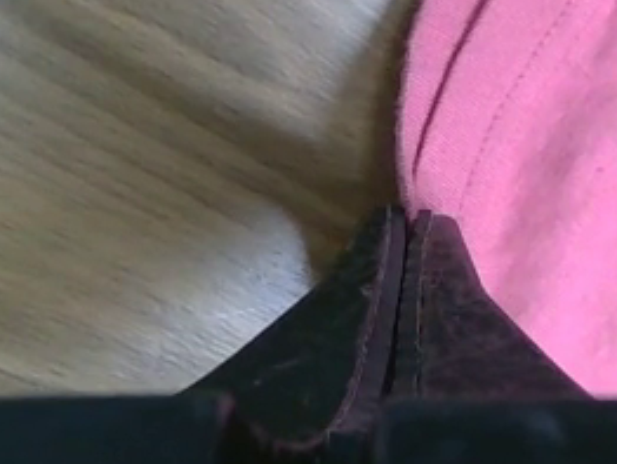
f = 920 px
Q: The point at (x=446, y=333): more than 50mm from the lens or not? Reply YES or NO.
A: YES
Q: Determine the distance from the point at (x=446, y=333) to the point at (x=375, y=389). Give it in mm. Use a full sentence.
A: In the real scene, the point at (x=446, y=333) and the point at (x=375, y=389) are separated by 14mm, point to point.
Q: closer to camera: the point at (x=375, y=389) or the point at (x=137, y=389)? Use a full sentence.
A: From the camera's viewpoint, the closer of the point at (x=375, y=389) and the point at (x=137, y=389) is the point at (x=375, y=389).
